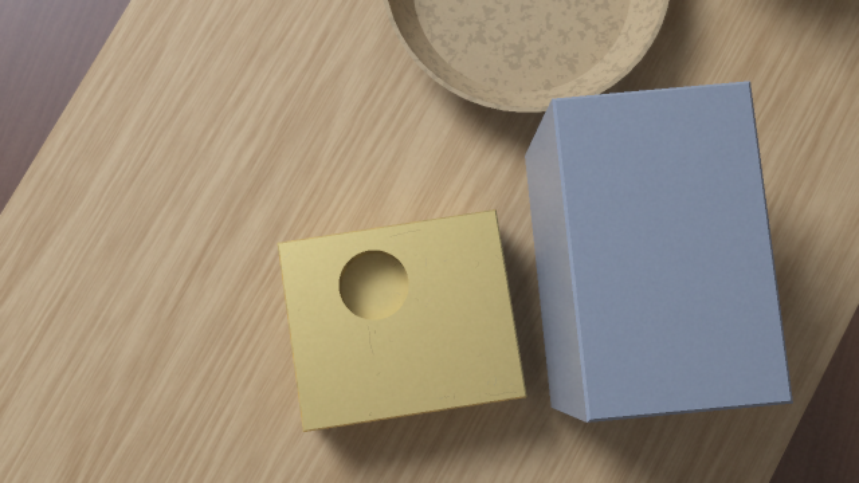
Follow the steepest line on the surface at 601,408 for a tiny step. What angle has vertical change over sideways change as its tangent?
0 degrees
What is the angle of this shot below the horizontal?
83 degrees
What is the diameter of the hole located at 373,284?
2.1 centimetres
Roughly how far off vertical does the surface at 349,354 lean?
90 degrees
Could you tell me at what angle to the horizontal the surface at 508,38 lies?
0 degrees
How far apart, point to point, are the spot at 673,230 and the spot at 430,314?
8.1 centimetres
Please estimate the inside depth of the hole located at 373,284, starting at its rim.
0.9 centimetres
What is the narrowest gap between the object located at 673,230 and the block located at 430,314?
0.9 centimetres
